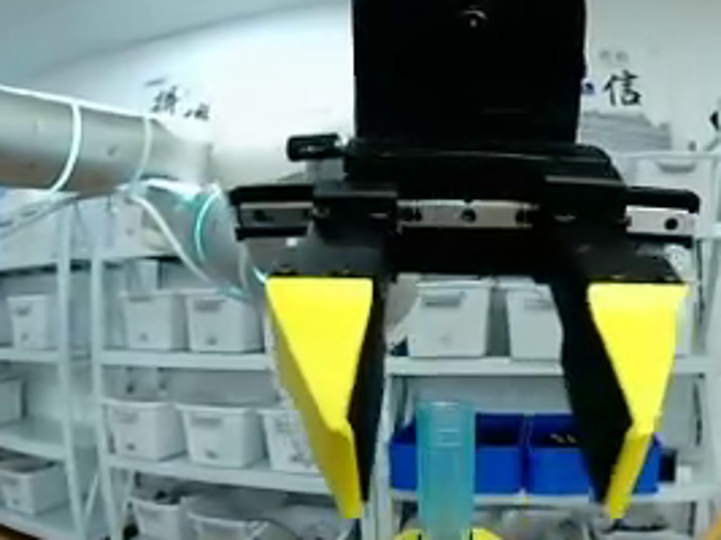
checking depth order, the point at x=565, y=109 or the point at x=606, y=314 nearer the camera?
point at x=606, y=314

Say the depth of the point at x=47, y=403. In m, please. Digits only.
2.81

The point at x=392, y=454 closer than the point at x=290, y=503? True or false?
true

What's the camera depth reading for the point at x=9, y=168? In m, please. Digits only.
0.48

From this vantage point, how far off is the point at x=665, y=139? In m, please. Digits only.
2.07

